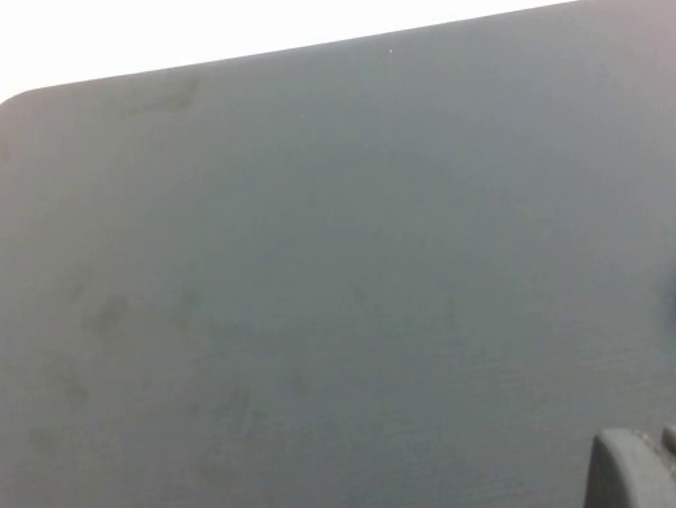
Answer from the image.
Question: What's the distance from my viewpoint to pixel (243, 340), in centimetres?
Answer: It's roughly 44 centimetres from the lens.

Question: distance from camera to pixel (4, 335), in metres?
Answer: About 0.46 metres.

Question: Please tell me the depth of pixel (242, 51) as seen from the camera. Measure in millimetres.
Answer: Its depth is about 682 millimetres.

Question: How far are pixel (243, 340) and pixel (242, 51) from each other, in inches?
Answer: They're about 13 inches apart.

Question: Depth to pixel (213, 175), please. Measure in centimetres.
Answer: Somewhere near 54 centimetres.

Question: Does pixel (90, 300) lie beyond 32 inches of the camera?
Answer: No

